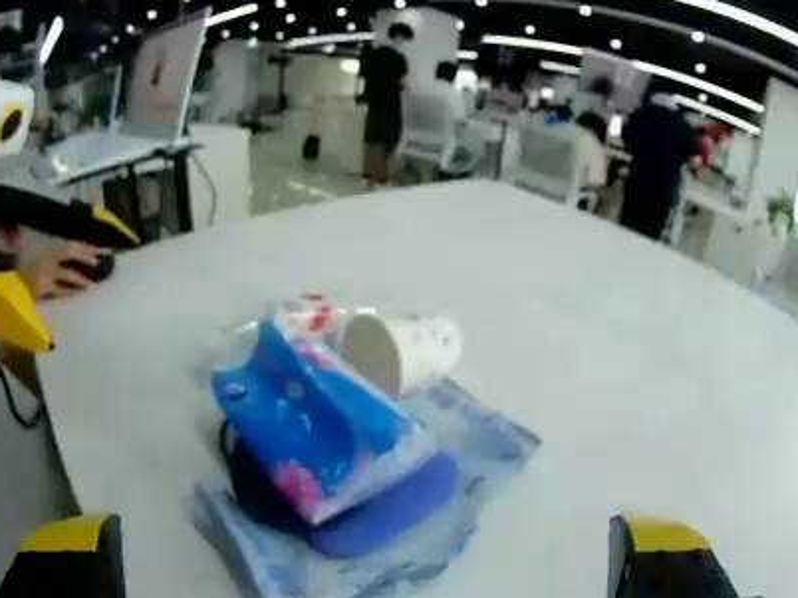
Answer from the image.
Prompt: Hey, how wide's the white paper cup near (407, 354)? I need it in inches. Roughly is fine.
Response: 2 in.

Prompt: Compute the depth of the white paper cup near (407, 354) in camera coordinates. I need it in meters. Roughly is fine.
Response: 0.30 m.

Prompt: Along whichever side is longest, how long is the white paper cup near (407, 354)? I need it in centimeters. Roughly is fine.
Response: 9 cm.

